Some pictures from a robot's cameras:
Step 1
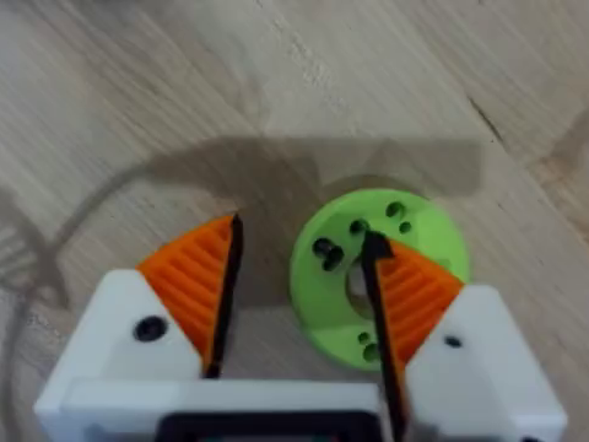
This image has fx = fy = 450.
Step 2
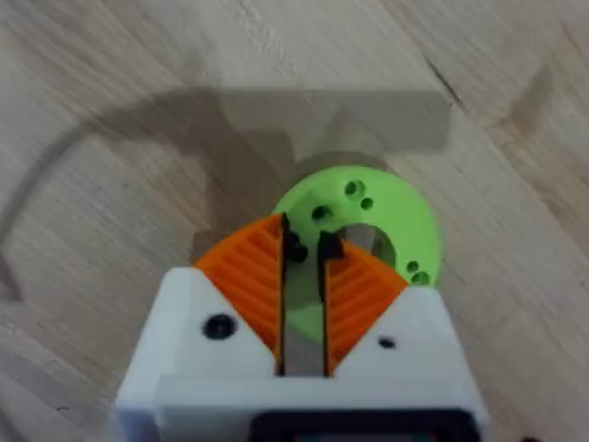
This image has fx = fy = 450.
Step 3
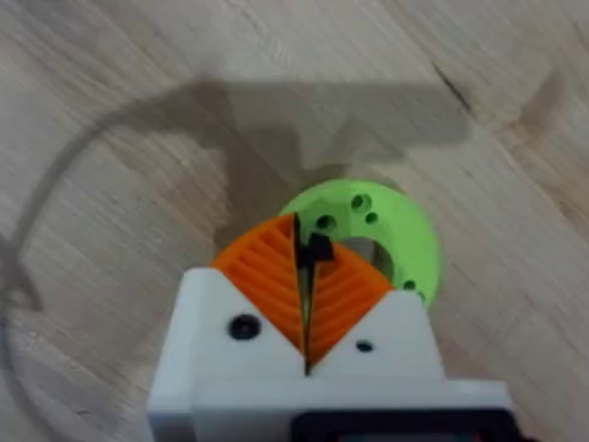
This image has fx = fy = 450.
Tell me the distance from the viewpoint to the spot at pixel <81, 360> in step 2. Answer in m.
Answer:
0.218
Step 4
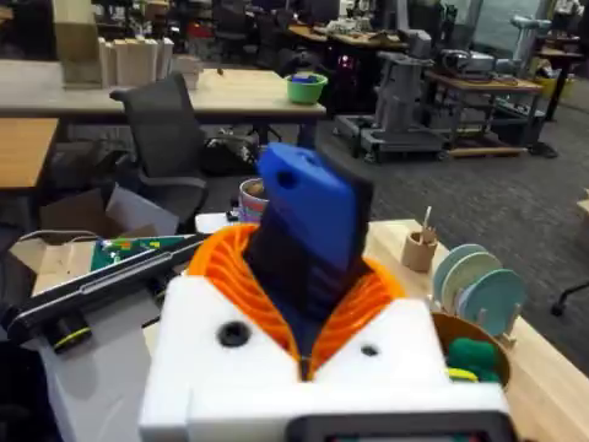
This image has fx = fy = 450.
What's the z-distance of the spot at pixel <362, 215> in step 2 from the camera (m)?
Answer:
0.196
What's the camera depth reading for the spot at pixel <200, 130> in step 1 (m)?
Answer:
0.213
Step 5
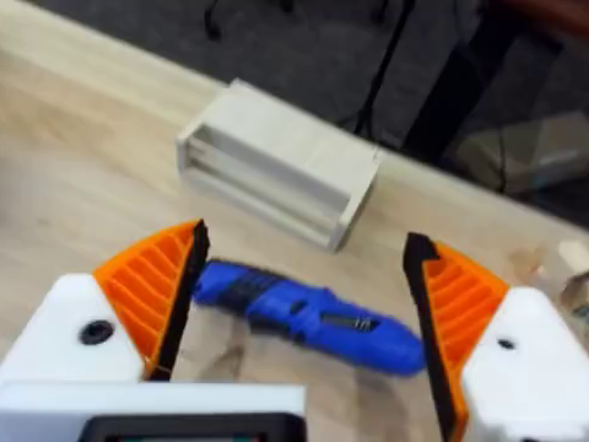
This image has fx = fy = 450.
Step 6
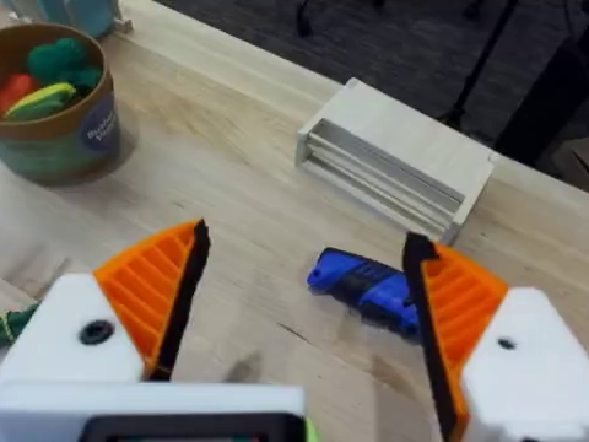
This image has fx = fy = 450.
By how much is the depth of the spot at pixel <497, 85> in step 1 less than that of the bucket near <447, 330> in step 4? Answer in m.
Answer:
0.366
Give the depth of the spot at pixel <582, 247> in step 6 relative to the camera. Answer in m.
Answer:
0.471
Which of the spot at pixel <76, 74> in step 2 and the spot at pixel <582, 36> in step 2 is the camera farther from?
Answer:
spot at pixel <582, 36> in step 2
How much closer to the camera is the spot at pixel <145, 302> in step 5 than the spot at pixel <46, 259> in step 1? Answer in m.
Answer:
0.070
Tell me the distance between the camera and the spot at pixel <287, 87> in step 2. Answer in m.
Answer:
0.208
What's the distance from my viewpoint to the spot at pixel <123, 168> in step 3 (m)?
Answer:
0.207
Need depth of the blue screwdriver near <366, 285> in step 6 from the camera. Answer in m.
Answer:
0.390
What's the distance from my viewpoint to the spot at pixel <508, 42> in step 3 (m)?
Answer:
0.218
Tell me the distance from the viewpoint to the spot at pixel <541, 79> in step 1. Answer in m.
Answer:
0.226
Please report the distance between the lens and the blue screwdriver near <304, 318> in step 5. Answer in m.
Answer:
0.363
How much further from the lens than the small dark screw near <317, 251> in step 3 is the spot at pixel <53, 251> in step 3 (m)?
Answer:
0.031
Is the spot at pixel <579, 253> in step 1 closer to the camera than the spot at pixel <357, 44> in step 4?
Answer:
Yes
